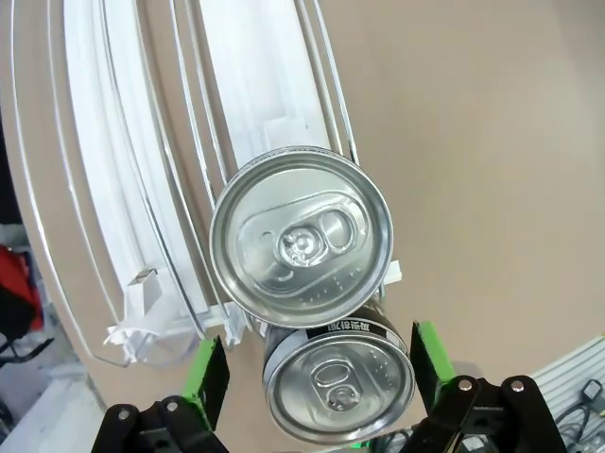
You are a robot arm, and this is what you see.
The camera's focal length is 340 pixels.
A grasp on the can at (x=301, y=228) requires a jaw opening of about 54 mm.
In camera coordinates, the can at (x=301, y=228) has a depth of 100 mm.
